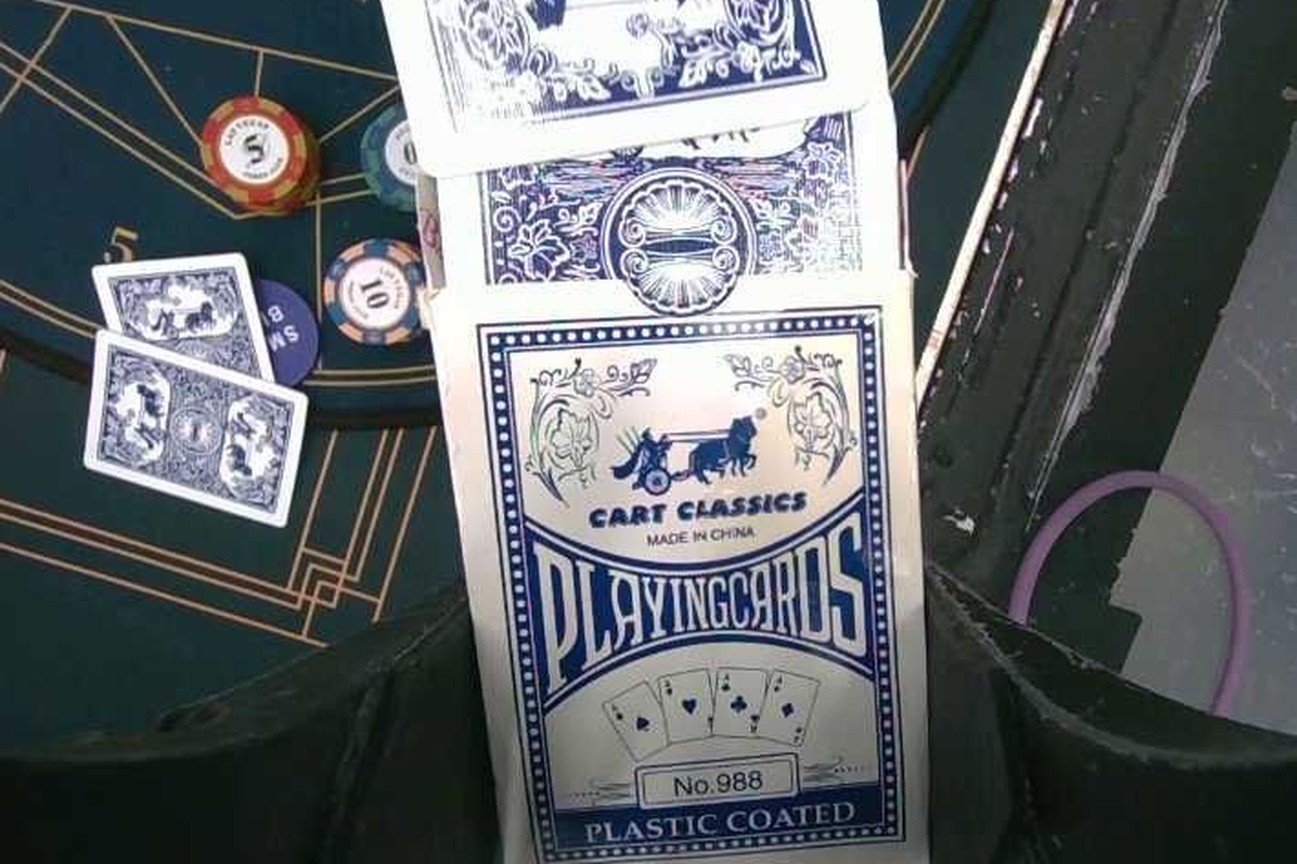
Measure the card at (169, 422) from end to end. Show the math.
Physical size ≈ 8.9 cm
Edges: (91, 398), (297, 463)
Apparent size = √((297 - 91)² + (463 - 398)²) = 216 px
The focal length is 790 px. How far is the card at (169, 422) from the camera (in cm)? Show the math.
Distance = focal length × physical size / apparent size = 790 × 8.9 / 216 = 32.6 cm
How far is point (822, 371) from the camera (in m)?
0.108
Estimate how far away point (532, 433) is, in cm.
10.3
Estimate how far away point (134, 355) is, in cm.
32.2
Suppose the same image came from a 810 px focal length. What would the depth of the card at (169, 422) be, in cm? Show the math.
Distance = focal length × physical size / apparent size = 810 × 8.9 / 216 = 33.4 cm
